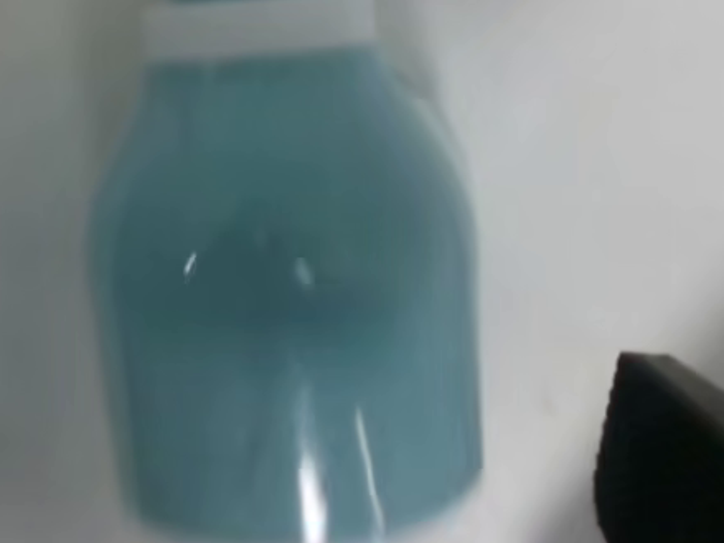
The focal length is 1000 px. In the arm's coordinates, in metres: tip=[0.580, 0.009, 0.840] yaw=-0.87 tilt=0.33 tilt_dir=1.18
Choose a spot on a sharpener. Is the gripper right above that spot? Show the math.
Sharpener: pixel (286, 276)
Going straight down, the gripper lands at: (302, 281)
Error right in the image: about -0.003 m
Error up in the image: about 0.001 m
Image right, in the arm's axes = (cos(yaw), sin(yaw)) = (cos(-0.87), sin(-0.87)) = (0.645, -0.764)
Image up, in the arm's axes = (-sin(yaw), cos(yaw)) = (0.764, 0.645)
Move = error right * image right + error up * image up = -0.003 * (0.645, -0.764) + 0.001 * (0.764, 0.645) = (-0.001, 0.003) m
Goal = tip + move = (0.580, 0.009) + (-0.001, 0.003) = (0.579, 0.012) m
Distance to move = sqrt((-0.001)^2 + 0.003^2) = 0.003 m
Lined up (within 0.02 m)? 0.003 < 0.02, so yes
